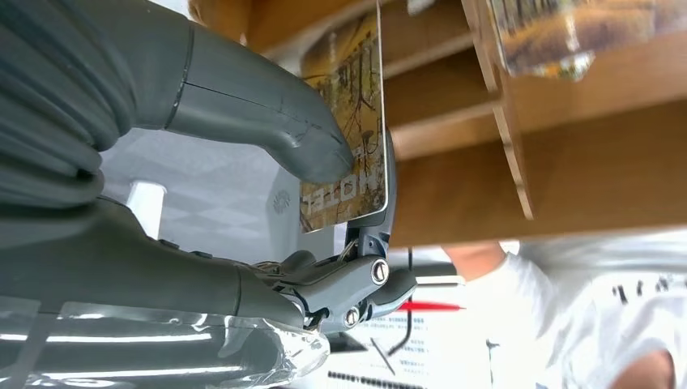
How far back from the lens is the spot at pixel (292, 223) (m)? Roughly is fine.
Depth: 1.37 m.
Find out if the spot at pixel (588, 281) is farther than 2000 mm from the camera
No.
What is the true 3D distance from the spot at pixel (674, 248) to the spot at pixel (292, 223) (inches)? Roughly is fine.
Best guess: 42 in.
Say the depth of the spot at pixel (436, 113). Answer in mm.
Roughly 169 mm from the viewpoint.
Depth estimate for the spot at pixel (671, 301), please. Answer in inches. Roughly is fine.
Somewhere near 26 in.
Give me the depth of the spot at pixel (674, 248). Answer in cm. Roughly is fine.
67 cm or so.
